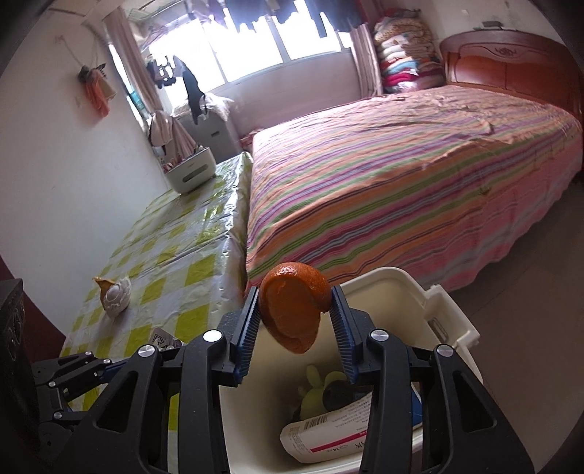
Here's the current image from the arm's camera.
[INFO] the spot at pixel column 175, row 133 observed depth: 155 cm
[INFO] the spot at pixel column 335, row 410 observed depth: 18 cm
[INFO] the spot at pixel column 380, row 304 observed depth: 22 cm
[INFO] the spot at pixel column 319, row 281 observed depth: 10 cm
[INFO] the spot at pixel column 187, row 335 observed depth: 23 cm
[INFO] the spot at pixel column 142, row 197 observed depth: 120 cm
